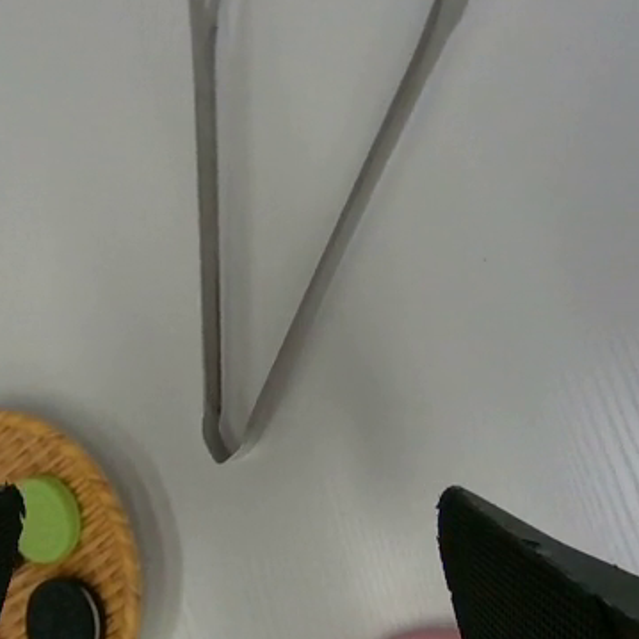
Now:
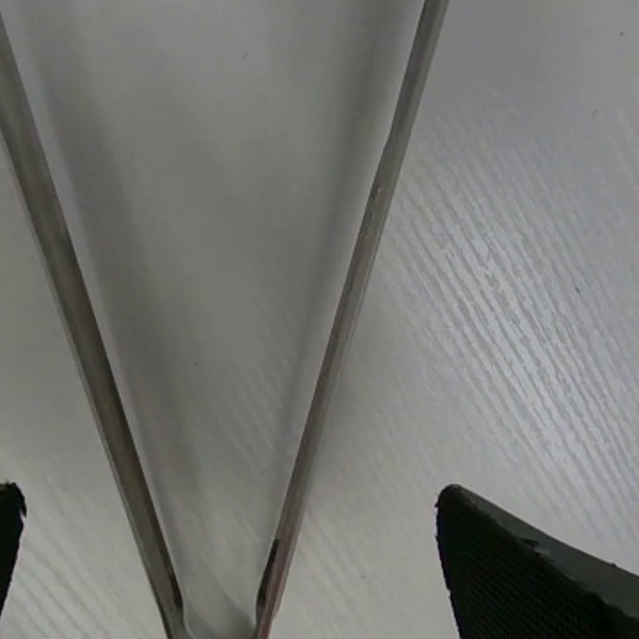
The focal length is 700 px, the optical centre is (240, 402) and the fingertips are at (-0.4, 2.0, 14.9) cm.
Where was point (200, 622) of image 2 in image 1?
[226, 422]
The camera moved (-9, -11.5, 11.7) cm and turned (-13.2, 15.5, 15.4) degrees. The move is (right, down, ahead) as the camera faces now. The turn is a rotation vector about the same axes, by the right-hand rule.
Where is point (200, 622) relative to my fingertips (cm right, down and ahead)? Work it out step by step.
In image 1: (226, 422)
Lens distortion: small
Without the rotation = (226, 422) rotated by (13.2, -15.5, -15.4) degrees = (14, 287)
Shift in y = 287 - 622 = -335 px
Pixels from centre = 287 - 402 = -115 px
Depth = (focal length * move down - pixels from centre * move ahead) / shift = (700 * (-11.5) - (-115) * 11.7) / (-335) = (-8050 - (-1345.5)) / (-335) = -6704.5 / (-335) = 20.0 cm
Right of the camera = (x - centre x) * depth / focal length = (200 - 240) * 20.0 / 700 = -1.1 cm
Down from the camera = (y - centre y) * depth / focal length = (622 - 402) * 20.0 / 700 = 6.3 cm
From the fingertips = (right, down, depth) - fingertips = (-1.1, 6.3, 20.0) - (-0.4, 2.0, 14.9) = (-0.7, 4.3, 5.1) cm
If I closed now, would that point be between the fingertips? no
